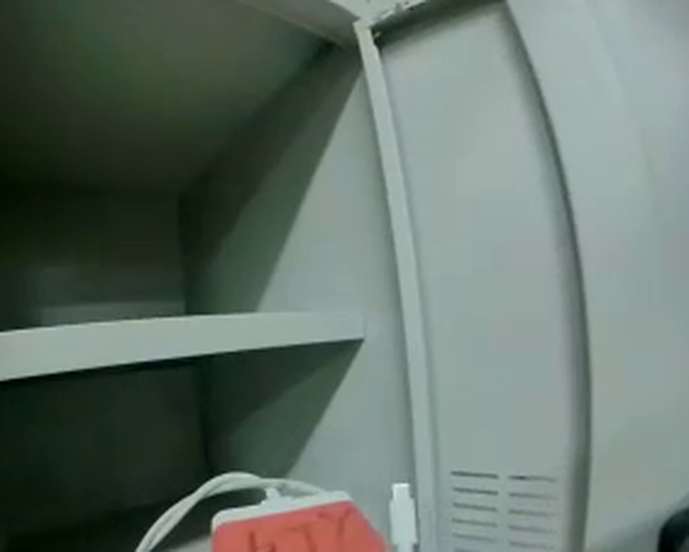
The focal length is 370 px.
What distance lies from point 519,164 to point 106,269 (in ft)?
1.637

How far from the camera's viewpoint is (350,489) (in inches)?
10.47

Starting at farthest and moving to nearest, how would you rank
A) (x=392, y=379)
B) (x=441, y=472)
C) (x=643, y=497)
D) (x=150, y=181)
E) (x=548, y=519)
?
(x=150, y=181) > (x=392, y=379) > (x=441, y=472) > (x=548, y=519) > (x=643, y=497)

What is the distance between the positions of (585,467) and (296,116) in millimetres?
349

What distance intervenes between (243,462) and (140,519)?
16.1 cm

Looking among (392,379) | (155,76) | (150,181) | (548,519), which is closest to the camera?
(548,519)

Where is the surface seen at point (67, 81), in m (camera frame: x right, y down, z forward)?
(-0.216, -0.174, 0.257)

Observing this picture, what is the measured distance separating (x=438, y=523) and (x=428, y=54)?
12.41 inches

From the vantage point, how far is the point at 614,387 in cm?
15.8

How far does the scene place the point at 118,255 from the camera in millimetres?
482

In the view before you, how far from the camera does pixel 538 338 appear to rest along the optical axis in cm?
19.0

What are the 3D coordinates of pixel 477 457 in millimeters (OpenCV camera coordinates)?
(84, 106, 199)

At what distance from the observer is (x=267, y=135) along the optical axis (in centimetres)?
37.9

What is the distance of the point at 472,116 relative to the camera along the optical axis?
0.744 feet

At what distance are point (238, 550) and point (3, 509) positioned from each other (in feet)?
1.556

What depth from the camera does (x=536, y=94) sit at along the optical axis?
20.3cm

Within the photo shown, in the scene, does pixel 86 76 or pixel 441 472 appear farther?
pixel 86 76

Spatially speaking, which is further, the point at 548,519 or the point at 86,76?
the point at 86,76

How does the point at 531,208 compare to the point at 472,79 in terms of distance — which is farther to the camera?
the point at 472,79

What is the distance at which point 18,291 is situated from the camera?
0.379 metres

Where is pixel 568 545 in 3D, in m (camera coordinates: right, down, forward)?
(0.134, 0.143, 0.156)

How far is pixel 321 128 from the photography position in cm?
31.8

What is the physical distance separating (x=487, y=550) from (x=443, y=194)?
8.94 inches
